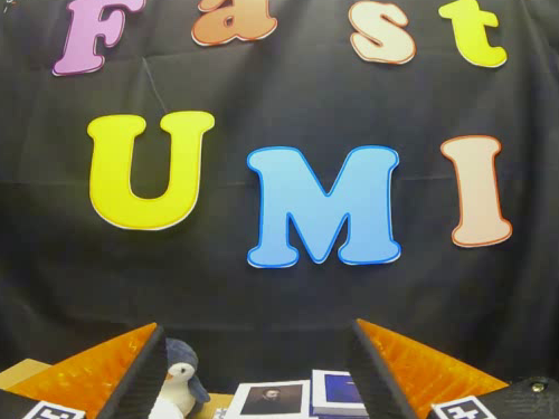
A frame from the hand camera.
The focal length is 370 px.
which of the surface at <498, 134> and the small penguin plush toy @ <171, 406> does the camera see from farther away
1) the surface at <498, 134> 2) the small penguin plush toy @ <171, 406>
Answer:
1)
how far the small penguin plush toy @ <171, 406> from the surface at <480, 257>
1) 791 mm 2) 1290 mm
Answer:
1)
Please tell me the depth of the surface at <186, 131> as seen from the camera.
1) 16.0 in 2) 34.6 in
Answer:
2)
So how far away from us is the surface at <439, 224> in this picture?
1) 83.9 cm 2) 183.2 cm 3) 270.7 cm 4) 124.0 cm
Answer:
1)
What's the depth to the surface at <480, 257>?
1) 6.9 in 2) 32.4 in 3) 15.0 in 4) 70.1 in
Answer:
2)
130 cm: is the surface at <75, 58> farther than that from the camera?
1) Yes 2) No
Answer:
2)
